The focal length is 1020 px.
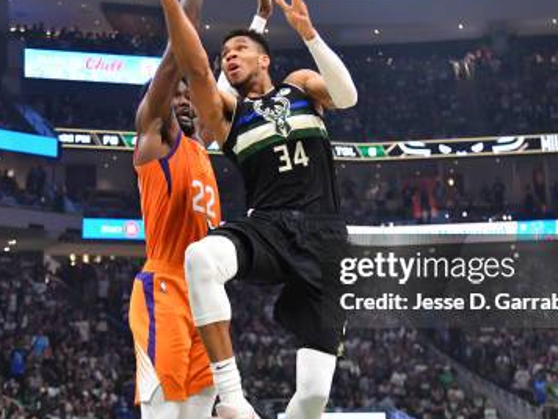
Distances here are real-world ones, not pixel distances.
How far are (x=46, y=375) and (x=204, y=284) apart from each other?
2032 cm

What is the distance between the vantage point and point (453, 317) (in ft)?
34.5

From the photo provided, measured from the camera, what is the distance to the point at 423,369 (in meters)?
26.6

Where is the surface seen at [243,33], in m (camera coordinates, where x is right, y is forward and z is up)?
(-0.21, 5.93, 1.03)

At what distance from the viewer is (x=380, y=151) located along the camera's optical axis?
3702 cm

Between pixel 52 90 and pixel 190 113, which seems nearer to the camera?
pixel 190 113

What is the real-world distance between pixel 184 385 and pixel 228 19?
110 ft

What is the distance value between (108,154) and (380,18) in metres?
11.5

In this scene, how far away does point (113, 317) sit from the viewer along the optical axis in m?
30.1

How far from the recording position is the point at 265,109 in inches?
226

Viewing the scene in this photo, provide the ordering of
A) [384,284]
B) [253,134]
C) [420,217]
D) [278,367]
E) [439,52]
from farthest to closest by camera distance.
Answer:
1. [439,52]
2. [420,217]
3. [278,367]
4. [384,284]
5. [253,134]

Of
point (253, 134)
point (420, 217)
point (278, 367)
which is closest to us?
point (253, 134)

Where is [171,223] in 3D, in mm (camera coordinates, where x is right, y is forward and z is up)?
(-642, 6086, -84)

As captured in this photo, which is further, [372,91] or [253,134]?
[372,91]

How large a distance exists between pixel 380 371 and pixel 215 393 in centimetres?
2126

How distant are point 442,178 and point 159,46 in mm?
12005

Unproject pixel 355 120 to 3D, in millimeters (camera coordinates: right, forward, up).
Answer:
(2831, 38096, 3333)

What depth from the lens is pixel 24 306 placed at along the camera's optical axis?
92.7 ft

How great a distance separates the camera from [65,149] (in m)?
36.2

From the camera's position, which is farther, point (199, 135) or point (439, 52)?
point (439, 52)

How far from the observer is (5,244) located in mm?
34164

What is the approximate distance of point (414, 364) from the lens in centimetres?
2715

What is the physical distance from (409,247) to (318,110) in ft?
16.3
